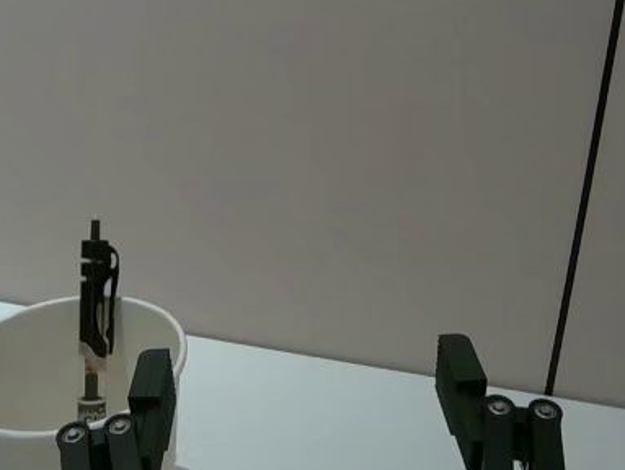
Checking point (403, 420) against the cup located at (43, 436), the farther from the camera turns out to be point (403, 420).
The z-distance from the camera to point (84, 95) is 15.7 in.
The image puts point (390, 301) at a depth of 16.0 in.
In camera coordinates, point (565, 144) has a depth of 13.4 in.
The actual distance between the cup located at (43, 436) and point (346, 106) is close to 9.0 in.
